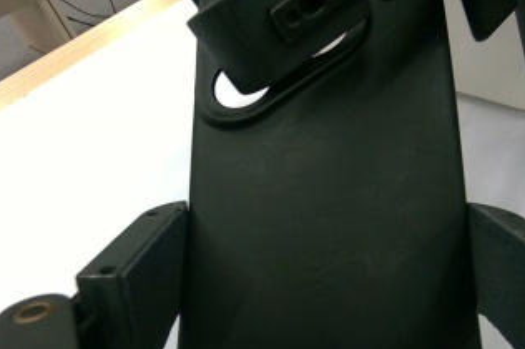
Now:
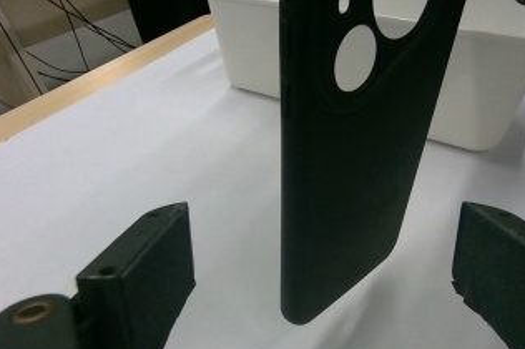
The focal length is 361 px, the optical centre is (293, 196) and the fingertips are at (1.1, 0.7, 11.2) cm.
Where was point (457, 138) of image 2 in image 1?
[504, 95]
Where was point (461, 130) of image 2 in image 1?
[508, 85]
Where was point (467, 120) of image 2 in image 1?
[516, 72]
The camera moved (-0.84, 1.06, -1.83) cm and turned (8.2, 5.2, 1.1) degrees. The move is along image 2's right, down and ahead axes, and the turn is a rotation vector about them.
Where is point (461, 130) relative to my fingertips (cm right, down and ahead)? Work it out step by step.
In image 1: (508, 85)
Lens distortion: small, but the shift is too small to rely on once the turn is undone
Estimated depth ≈ 28.2 cm
Right of the camera = (x - centre x) × depth / focal length = (461 - 293) × 28.2 / 361 = 13.1 cm
Down from the camera = (y - centre y) × depth / focal length = (130 - 196) × 28.2 / 361 = -5.2 cm
Offset = (right, down, depth) - fingertips = (13.1, -5.2, 28.2) - (1.1, 0.7, 11.2) = (12.0, -5.9, 17.0) cm
Between the fingers? no
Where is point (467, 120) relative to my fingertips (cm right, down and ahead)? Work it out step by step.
In image 1: (516, 72)
Lens distortion: small
Corrected for the turn = (516, 72) rotated by (-8.2, -5.2, -1.1) degrees = (464, 128)
Parallax in y = 128 - 120 = 8 px, too small to triangulate
Estimated depth ≈ 27.4 cm
Right of the camera ≈ 13.3 cm
Down from the camera ≈ -5.9 cm
Offset = (right, down, depth) - fingertips = (13.3, -5.9, 27.4) - (1.1, 0.7, 11.2) = (12.2, -6.6, 16.2) cm
Between the fingers? no
